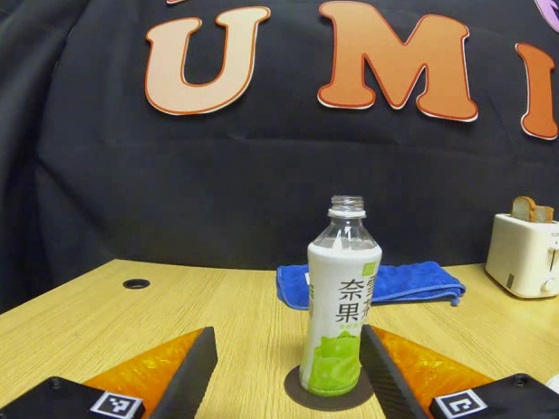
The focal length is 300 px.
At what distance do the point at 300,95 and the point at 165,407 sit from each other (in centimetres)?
62.0

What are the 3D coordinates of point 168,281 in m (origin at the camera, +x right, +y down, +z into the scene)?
(-0.221, 0.163, 0.528)

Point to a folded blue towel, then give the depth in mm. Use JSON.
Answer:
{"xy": [421, 283], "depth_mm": 460}

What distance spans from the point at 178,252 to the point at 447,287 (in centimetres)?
56.5

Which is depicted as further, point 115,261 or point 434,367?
point 115,261

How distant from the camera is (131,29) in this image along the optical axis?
22.64 inches

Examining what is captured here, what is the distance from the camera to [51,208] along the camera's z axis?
620 mm

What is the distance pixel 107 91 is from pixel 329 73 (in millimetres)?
552

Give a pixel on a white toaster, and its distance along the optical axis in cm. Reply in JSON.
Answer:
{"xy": [530, 254], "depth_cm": 37.7}

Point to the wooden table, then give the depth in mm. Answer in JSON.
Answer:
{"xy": [68, 331], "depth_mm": 283}

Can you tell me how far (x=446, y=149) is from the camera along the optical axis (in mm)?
566

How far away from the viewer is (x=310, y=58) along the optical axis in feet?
1.834

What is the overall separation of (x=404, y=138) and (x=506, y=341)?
19.24 inches

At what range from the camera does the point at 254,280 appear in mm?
579

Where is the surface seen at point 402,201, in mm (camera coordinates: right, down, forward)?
(270, -20, 595)

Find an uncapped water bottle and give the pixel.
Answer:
(342,304)

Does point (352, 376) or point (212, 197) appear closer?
point (352, 376)

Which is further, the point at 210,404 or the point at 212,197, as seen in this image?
the point at 212,197

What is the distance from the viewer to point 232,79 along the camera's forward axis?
1.863 feet

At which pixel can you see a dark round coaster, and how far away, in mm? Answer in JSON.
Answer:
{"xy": [331, 403], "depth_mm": 211}

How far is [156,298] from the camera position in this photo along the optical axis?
1.464ft

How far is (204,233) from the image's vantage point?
0.622 meters
